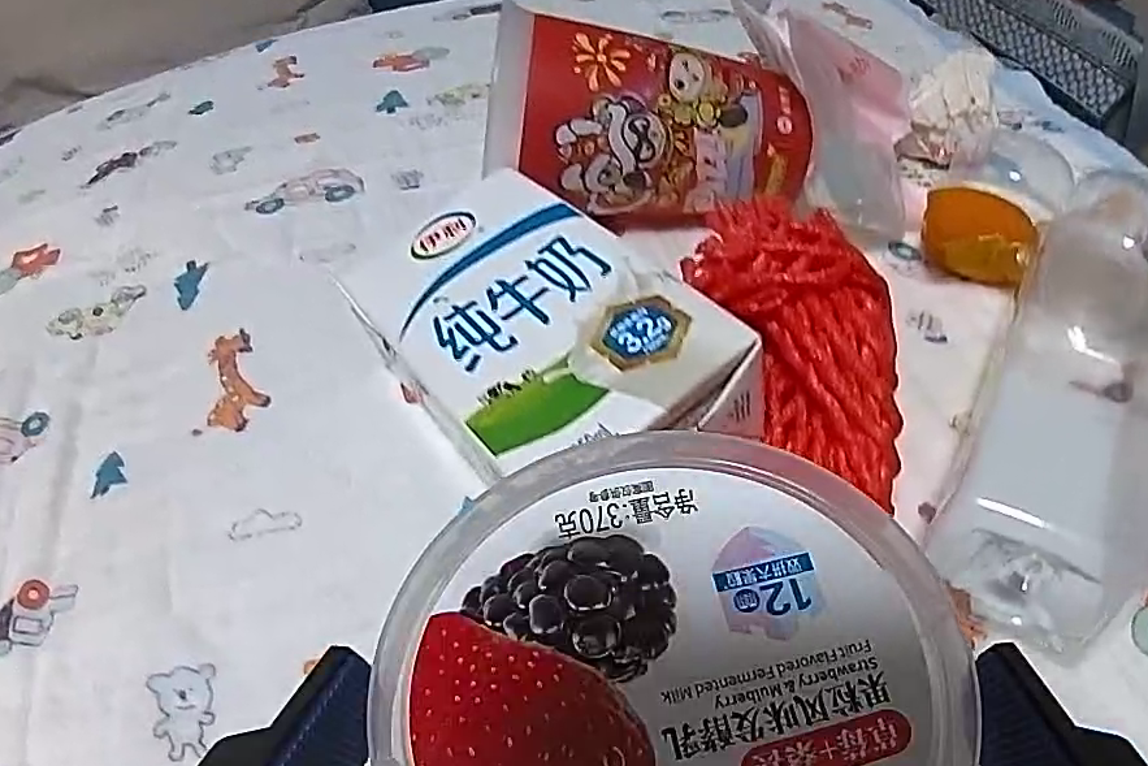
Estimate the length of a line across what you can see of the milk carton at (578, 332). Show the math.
True size ≈ 6.3 cm
Opposite edges: (452, 440), (653, 270)
Size in pixels = sqrt((653 - 452)^2 + (440 - 270)^2) = 263 px
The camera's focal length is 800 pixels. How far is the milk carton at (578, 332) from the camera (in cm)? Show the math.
Depth = focal length * true size / size in pixels = 800 * 6.3 / 263 = 19.2 cm
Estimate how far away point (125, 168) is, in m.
0.34
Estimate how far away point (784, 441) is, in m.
0.20
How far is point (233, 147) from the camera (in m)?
0.35
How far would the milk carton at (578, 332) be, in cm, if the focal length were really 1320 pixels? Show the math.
Depth = focal length * true size / size in pixels = 1320 * 6.3 / 263 = 31.6 cm
